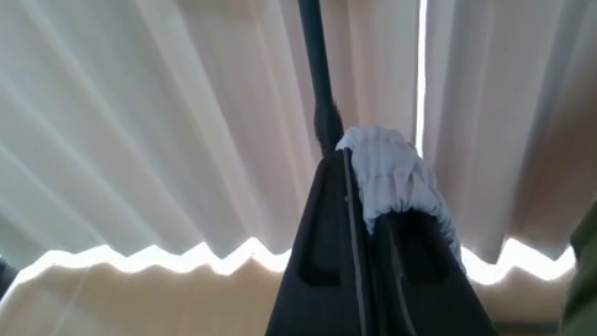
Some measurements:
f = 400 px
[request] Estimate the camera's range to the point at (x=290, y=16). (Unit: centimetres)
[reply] 62.6 cm
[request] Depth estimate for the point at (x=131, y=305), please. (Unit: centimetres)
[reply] 126.3 cm
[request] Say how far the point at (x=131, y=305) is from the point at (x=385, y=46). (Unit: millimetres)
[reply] 1092 mm
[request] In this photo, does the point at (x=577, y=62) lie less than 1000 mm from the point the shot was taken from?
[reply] yep
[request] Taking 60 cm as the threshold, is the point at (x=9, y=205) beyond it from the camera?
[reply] yep
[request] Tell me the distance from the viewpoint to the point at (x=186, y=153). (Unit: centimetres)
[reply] 93.6 cm
